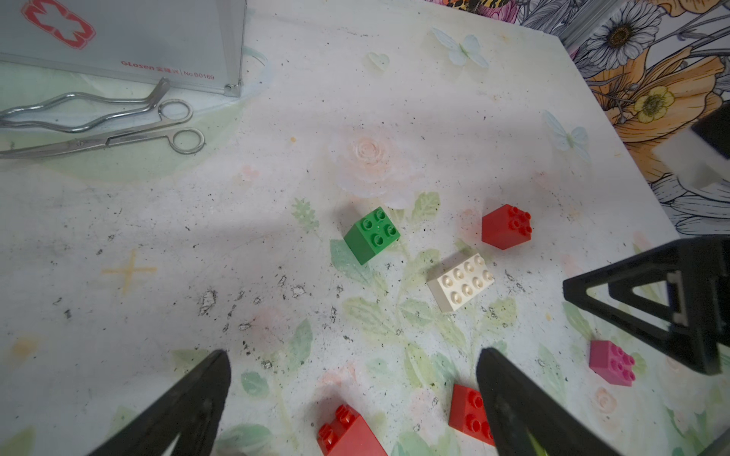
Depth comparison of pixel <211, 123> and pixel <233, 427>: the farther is pixel <211, 123>.
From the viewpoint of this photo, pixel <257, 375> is 193 millimetres away.
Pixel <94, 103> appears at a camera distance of 229 millimetres.
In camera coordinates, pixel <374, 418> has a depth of 206 millimetres.
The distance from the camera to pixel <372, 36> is 391 millimetres.
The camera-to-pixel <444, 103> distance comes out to 384 millimetres.
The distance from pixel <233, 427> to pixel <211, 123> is 247 millimetres.
